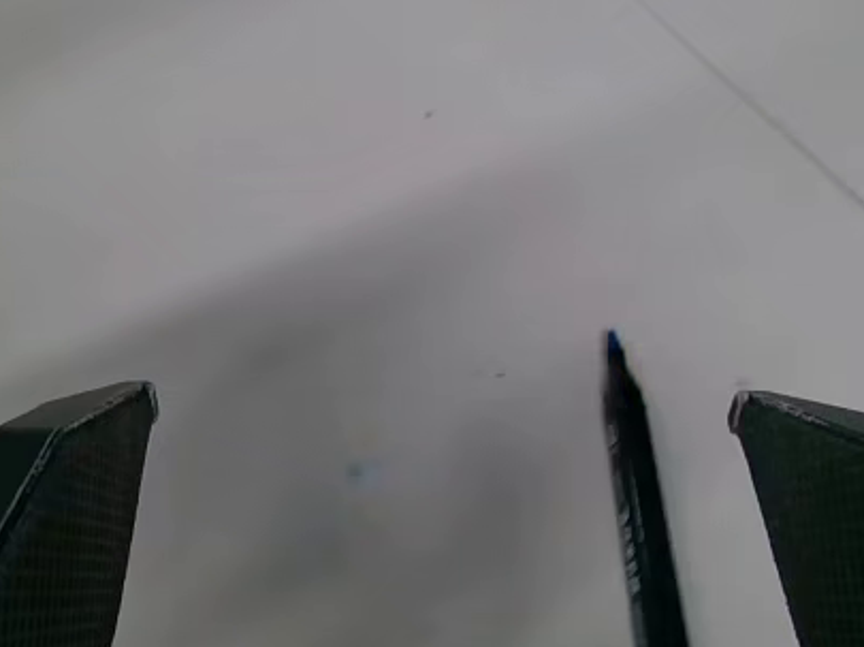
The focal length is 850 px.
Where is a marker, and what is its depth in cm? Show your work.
Pixel: (649, 566)
Opposite edges: (631, 612), (681, 605)
Span in pixels = sqrt((681 - 631)^2 + (612 - 605)^2) = 50 px
Actual span ≈ 1.2 cm
Distance = focal length * actual span / span in pixels = 850 * 1.2 / 50 = 20.4 cm
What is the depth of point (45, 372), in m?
0.204
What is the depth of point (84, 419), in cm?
8.3
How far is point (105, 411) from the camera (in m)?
0.088
